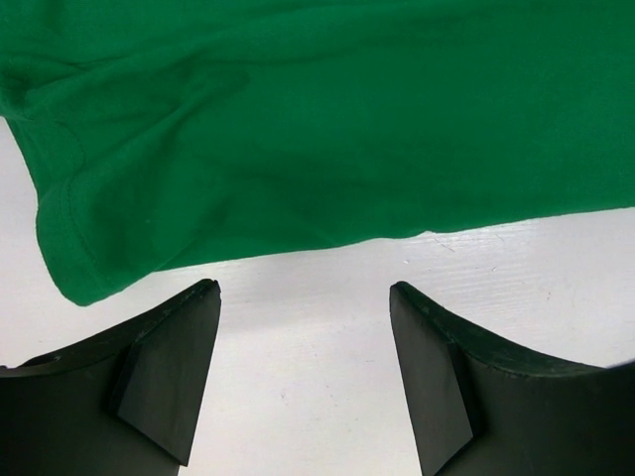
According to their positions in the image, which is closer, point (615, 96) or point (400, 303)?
point (400, 303)

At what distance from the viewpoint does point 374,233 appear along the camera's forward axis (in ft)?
0.67

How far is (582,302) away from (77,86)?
0.938ft

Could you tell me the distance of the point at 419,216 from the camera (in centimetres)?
19.9

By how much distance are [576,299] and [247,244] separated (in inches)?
7.71

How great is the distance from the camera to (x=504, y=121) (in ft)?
0.60

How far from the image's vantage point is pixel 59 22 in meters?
0.17

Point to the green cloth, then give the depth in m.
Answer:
[317, 119], 0.183 m

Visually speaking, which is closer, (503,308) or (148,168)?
(148,168)

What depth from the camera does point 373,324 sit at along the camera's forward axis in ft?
0.78

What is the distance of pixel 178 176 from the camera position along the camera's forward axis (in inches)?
7.42

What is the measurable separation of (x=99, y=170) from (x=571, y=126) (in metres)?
0.22

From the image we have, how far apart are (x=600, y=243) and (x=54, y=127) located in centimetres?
29.0

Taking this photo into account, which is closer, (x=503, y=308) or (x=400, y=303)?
(x=400, y=303)

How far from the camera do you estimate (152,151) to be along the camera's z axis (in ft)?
0.58

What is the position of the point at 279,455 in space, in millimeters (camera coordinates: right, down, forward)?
(-30, 155, 282)

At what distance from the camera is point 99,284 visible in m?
0.19

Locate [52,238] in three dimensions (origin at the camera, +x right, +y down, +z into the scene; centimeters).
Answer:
(-12.6, -0.2, 18.0)
